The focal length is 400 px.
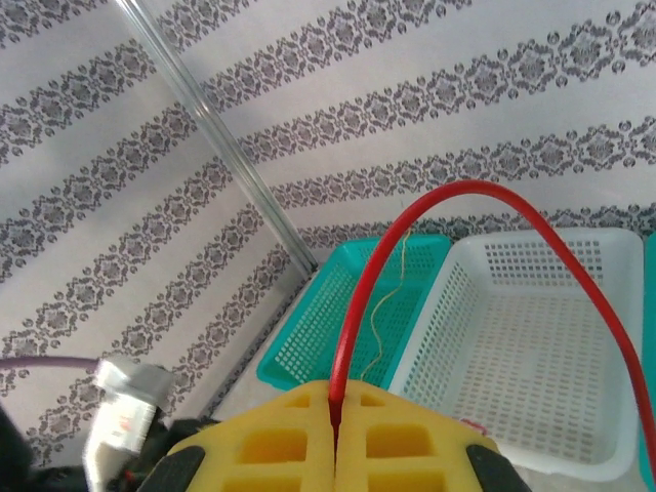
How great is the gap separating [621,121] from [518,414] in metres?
0.401

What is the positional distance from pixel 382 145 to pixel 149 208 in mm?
472

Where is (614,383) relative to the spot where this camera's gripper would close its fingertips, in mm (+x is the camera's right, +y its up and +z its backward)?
(339, -123, -380)

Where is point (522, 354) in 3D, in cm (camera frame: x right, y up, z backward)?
(28.5, -15.2, -58.8)

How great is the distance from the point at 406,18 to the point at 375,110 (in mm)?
154

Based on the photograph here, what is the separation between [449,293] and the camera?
25.44 inches

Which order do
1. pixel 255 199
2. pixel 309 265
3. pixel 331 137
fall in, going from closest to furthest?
pixel 331 137, pixel 255 199, pixel 309 265

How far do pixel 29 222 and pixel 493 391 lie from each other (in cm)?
76.8

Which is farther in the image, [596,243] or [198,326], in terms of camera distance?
[198,326]

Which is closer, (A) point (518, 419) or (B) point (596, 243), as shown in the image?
(A) point (518, 419)

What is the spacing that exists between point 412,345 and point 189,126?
25.37 inches

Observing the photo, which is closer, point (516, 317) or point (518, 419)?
point (518, 419)

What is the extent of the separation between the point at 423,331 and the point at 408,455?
0.540 metres

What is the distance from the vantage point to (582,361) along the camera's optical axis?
53.7 centimetres

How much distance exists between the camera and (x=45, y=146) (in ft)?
2.193

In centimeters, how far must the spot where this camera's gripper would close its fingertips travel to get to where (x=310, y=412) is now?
2.0

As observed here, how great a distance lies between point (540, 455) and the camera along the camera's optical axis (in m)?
0.392

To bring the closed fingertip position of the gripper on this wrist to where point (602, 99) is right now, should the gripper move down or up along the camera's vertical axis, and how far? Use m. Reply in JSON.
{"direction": "up", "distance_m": 0.224}

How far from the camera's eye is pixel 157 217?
81.1cm

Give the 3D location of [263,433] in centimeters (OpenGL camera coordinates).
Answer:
(-1.1, -3.2, -7.0)

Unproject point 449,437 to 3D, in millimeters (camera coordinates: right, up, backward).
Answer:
(20, -31, -66)

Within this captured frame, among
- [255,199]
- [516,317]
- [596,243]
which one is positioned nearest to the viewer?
[596,243]

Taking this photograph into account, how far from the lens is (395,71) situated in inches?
24.17

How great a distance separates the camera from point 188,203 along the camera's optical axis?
0.860 meters

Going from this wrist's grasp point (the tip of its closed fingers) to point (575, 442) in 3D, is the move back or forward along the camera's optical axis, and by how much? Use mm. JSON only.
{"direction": "forward", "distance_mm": 379}

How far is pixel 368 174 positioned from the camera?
79.1 cm

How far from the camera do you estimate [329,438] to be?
66 mm
